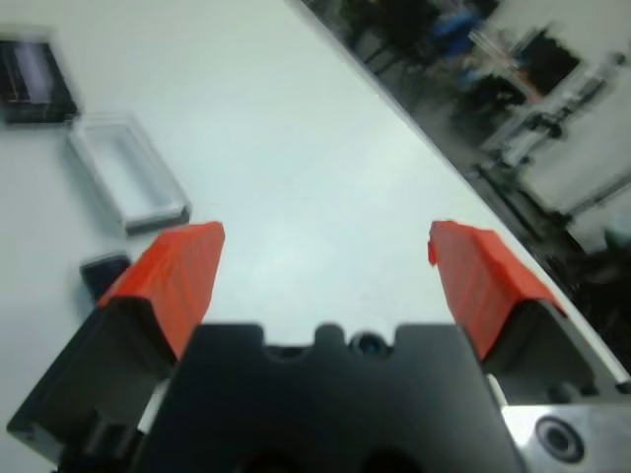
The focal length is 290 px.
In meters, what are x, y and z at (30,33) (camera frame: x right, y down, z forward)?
(-0.276, -0.208, 0.258)

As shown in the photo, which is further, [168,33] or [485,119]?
[485,119]

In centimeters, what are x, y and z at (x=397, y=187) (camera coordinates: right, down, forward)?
(9.9, -9.2, 40.1)

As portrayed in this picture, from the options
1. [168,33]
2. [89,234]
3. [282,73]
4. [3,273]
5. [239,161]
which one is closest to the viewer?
[3,273]

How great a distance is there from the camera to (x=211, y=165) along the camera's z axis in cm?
27.4

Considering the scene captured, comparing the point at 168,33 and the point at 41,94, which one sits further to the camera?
the point at 168,33

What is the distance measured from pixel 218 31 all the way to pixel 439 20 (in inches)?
51.52

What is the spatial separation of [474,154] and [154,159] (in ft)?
6.921

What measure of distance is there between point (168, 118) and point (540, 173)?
225.6 cm

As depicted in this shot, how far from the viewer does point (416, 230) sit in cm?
37.0

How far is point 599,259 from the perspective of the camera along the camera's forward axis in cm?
142.2

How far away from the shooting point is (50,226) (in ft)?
0.609

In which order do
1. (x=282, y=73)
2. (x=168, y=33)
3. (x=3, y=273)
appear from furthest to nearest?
(x=282, y=73)
(x=168, y=33)
(x=3, y=273)

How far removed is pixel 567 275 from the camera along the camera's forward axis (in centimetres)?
152.2

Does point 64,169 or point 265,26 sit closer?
point 64,169

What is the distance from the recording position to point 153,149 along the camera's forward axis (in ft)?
0.753

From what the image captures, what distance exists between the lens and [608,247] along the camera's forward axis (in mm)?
1417

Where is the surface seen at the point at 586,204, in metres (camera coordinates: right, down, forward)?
(1.395, -0.272, 1.552)

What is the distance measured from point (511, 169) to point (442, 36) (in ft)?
2.964

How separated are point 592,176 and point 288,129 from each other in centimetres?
217.9

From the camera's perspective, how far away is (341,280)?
0.272 metres

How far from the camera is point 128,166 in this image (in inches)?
8.68

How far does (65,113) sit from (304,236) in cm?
20.9
